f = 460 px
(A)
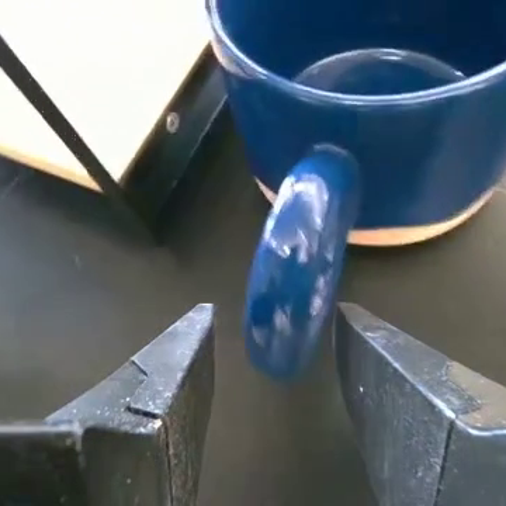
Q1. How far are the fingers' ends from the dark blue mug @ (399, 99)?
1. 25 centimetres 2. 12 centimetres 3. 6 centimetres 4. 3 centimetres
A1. 3

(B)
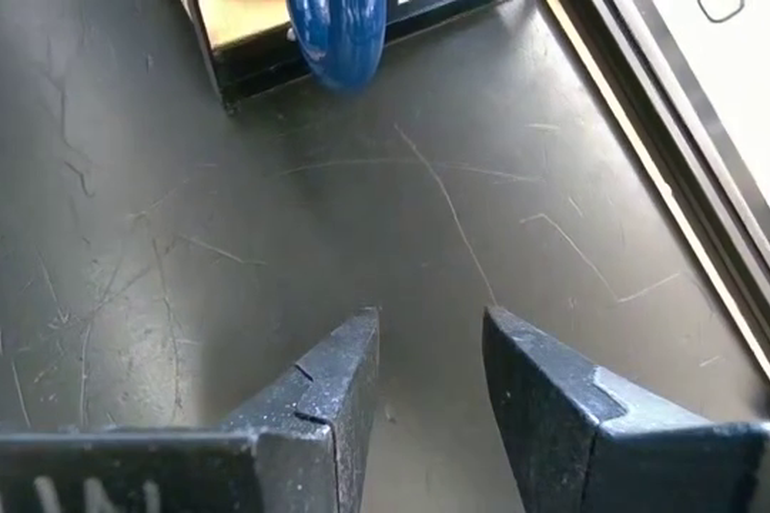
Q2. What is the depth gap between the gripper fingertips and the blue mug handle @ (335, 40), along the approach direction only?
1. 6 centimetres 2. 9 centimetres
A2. 1

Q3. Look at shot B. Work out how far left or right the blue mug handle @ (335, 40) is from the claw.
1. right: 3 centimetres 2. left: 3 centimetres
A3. 2

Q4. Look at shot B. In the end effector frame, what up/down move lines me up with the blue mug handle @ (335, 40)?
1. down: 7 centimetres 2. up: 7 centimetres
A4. 2

